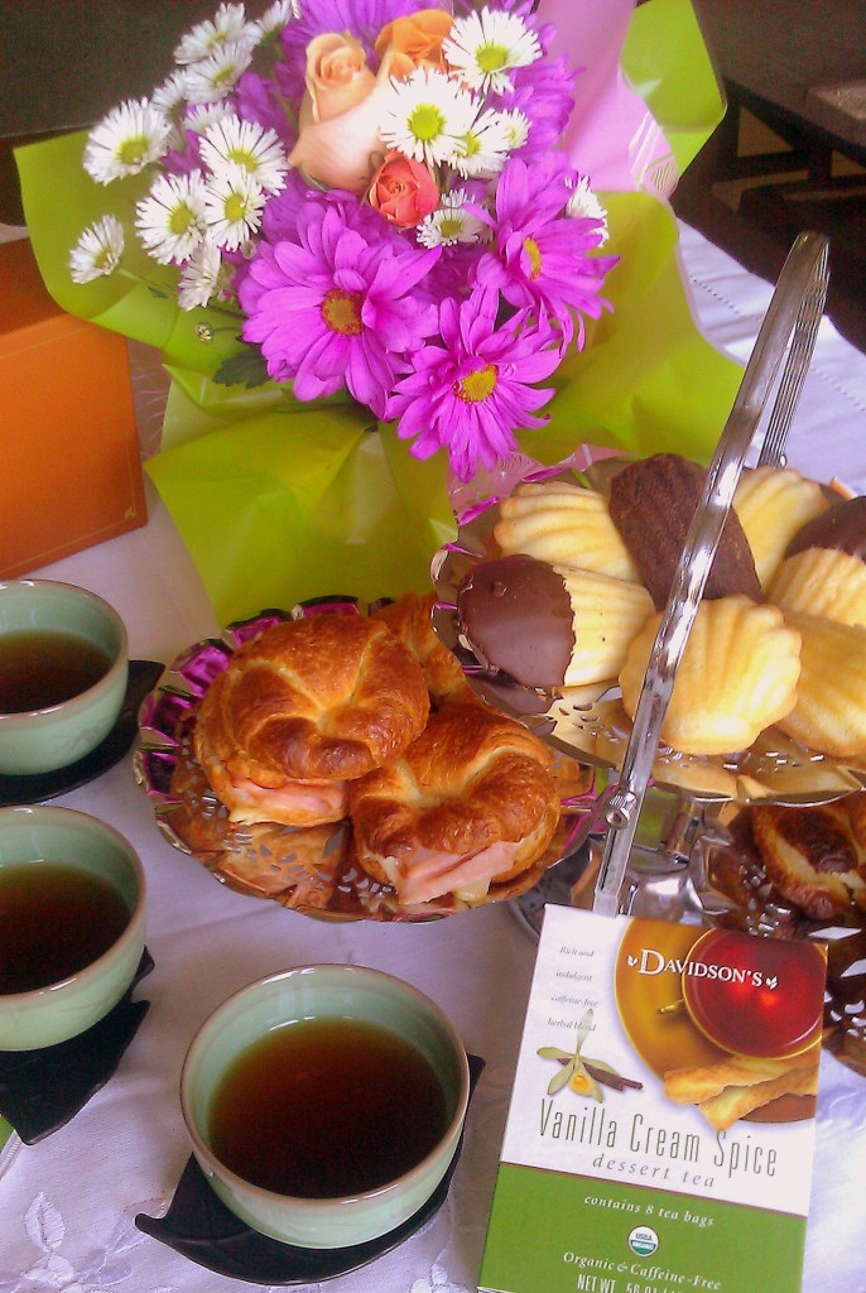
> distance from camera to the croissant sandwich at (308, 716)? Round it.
Measured from the camera, the croissant sandwich at (308, 716) is 70 cm away.
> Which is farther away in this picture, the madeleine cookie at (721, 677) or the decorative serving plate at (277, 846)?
Between the madeleine cookie at (721, 677) and the decorative serving plate at (277, 846), the object deeper in the scene is the decorative serving plate.
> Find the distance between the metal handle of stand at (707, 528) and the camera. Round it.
Looking through the camera, the metal handle of stand at (707, 528) is about 55 cm away.
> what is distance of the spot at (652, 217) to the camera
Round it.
The distance from the camera to the spot at (652, 217) is 81 cm.
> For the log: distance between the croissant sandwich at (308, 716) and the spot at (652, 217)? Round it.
The straight-line distance between the croissant sandwich at (308, 716) and the spot at (652, 217) is 29 cm.
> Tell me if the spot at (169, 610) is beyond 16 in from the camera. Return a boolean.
true
